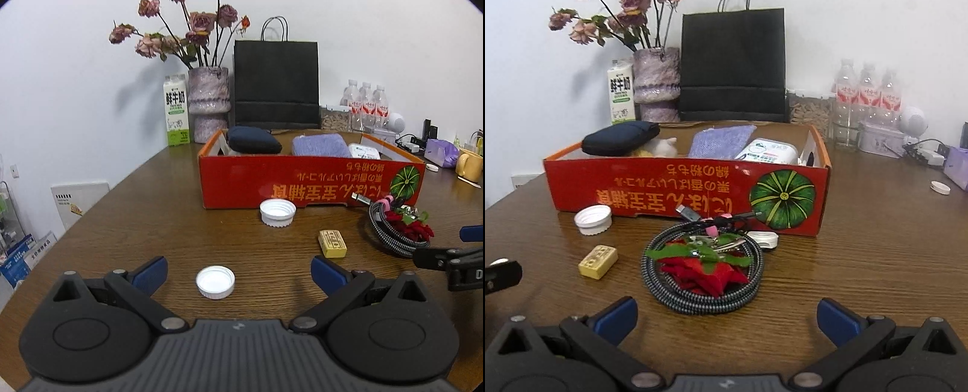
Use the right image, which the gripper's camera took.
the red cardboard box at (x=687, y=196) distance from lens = 27.0 centimeters
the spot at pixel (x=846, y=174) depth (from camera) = 44.3 centimeters
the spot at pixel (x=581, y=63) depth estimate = 80.4 centimeters
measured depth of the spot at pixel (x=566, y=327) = 7.1 centimeters
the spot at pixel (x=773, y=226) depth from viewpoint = 26.4 centimeters
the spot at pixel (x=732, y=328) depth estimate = 16.6 centimeters
